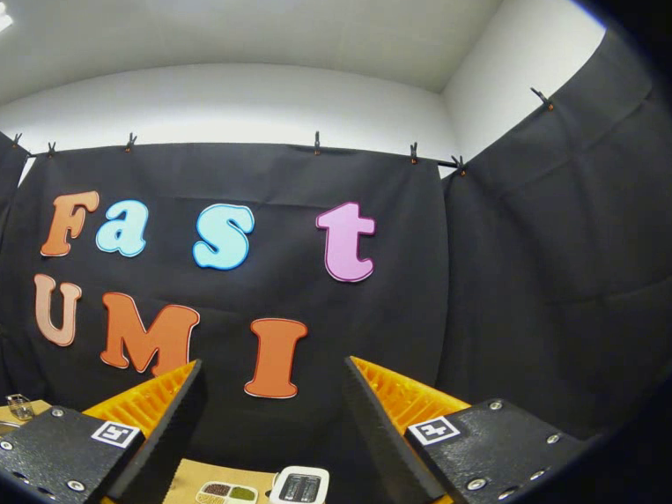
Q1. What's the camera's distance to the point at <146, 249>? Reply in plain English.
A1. The distance between the lens and the point at <146, 249> is 73 cm.

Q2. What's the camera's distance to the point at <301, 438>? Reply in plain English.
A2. The distance between the lens and the point at <301, 438> is 70 cm.

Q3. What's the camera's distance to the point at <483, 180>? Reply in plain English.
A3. The distance between the lens and the point at <483, 180> is 90 cm.

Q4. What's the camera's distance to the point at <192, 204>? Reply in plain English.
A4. The distance between the lens and the point at <192, 204> is 79 cm.

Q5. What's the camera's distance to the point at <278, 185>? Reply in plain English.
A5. The distance between the lens and the point at <278, 185> is 86 cm.

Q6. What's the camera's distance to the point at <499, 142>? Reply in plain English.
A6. The distance between the lens and the point at <499, 142> is 80 cm.

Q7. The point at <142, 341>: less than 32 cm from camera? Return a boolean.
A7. False

